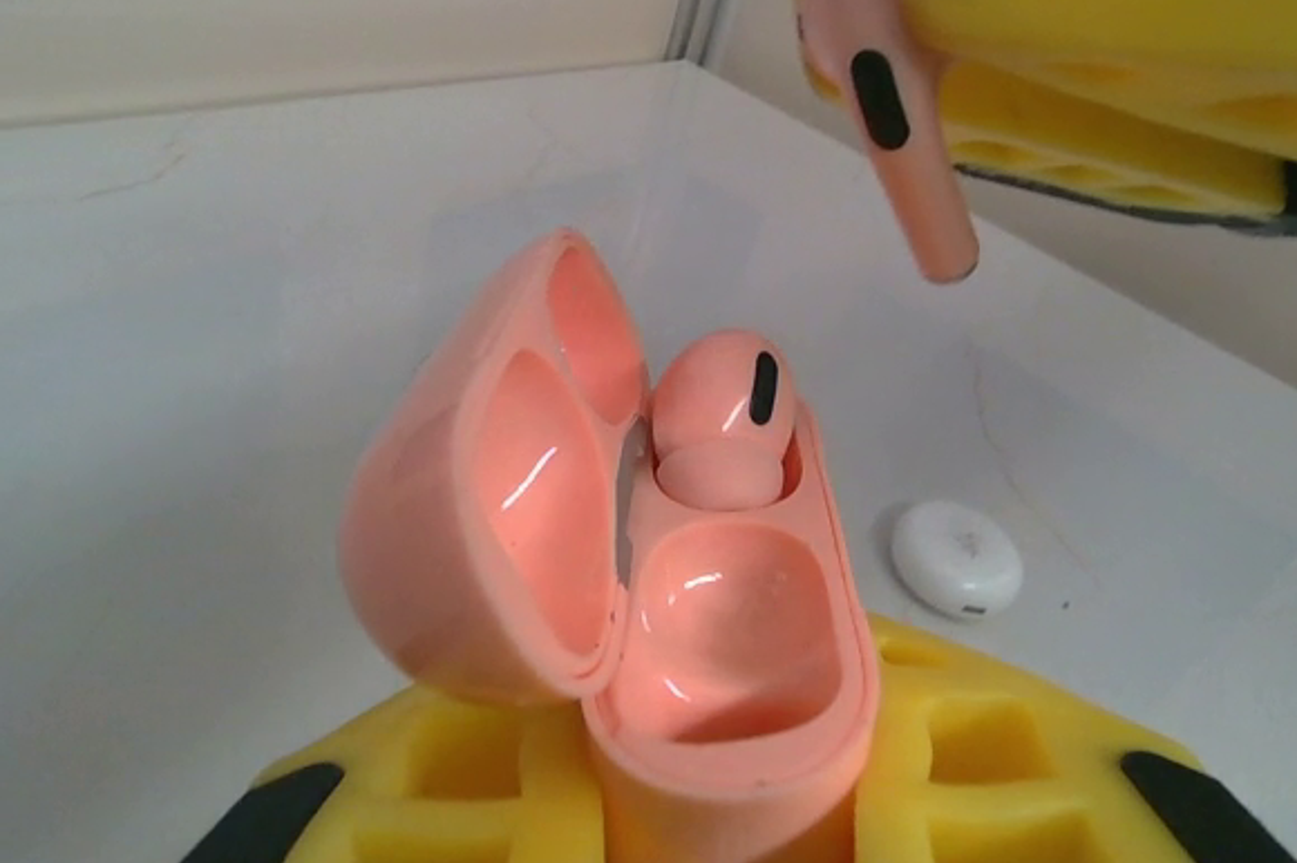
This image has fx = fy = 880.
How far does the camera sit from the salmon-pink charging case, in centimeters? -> 6.8 cm or so.
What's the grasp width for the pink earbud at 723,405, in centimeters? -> Something like 1.4 cm.
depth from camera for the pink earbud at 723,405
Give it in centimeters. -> 8.5 cm, roughly.
